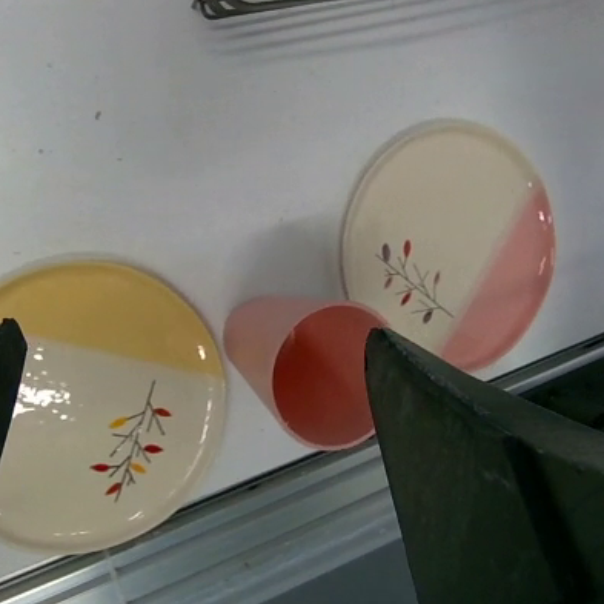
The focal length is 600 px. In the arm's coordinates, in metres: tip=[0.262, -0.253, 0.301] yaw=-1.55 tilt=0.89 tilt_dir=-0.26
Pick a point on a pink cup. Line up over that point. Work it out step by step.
Pink cup: pixel (318, 372)
Spot straight below the gripper: (77, 275)
Gap right in the picture ≈ 0.160 m
Gap up in the picture ≈ -0.067 m
Picture right, in the arm's axes = (cos(yaw), sin(yaw)) = (cos(-1.55), sin(-1.55)) = (0.021, -1.000)
Picture up, in the arm's axes = (-sin(yaw), cos(yaw)) = (1.000, 0.021)
Move = gap right × picture right + gap up × picture up = 0.160 × (0.021, -1.000) + (-0.067) × (1.000, 0.021) = (-0.064, -0.161) m
Target = tip + move = (0.262, -0.253) + (-0.064, -0.161) = (0.198, -0.414) m
Distance to move = √((-0.064)² + (-0.161)²) = 0.173 m
Lined up before the move (within 0.02 m)? 0.173 ≥ 0.02, so no
